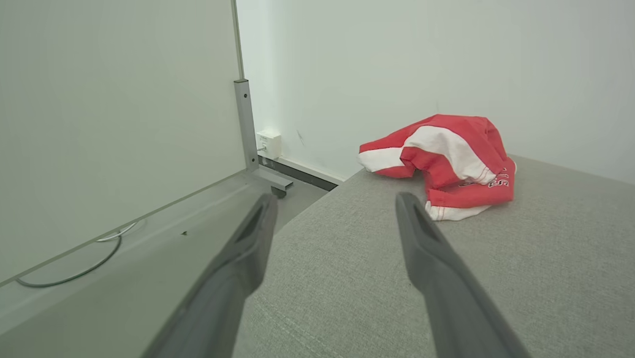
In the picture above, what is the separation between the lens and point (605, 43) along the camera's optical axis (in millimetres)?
504

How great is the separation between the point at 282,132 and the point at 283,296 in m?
0.86

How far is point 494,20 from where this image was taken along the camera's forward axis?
603mm

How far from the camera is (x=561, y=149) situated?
594 mm

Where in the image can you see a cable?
[81,274]

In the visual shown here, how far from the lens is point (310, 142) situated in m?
1.03

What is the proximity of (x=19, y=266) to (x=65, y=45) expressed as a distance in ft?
1.61

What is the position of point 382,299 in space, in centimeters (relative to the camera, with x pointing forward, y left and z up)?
(26.5, -6.0, -11.2)

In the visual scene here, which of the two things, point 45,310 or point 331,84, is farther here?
point 331,84

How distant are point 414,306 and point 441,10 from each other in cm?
66.7

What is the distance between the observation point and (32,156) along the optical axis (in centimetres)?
62.2

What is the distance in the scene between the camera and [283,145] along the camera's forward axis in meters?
1.12

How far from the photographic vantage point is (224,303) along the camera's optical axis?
6.9cm

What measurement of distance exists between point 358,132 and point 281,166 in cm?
35.0

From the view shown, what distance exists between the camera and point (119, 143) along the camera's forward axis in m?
0.74

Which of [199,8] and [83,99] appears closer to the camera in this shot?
[83,99]

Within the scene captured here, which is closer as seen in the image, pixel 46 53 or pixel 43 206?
pixel 46 53

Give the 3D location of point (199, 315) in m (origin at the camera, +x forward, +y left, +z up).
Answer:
(0.063, 0.025, -0.030)
